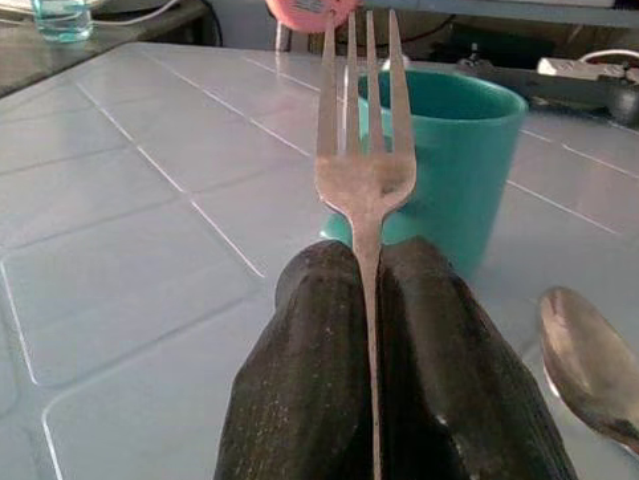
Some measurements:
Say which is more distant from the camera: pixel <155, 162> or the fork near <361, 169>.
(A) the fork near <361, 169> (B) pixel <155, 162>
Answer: B
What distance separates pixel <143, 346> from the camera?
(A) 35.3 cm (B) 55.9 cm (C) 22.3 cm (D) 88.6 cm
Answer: C
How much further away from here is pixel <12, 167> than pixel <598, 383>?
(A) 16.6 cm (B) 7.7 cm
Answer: A
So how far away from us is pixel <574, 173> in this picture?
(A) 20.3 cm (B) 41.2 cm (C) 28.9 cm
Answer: B
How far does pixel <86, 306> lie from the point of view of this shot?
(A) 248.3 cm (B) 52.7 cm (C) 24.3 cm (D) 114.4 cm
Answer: C
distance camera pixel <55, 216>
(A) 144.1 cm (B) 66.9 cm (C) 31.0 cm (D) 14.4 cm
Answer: C
